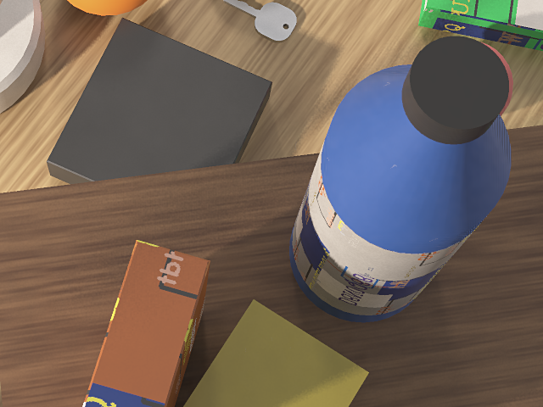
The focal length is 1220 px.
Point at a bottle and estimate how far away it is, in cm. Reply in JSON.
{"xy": [402, 180], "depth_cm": 39.0}
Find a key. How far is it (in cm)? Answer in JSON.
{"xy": [269, 19], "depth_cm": 79.4}
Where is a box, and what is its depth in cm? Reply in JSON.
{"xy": [157, 111], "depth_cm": 74.3}
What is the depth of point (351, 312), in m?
0.518
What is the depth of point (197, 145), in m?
0.738
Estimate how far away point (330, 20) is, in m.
0.801
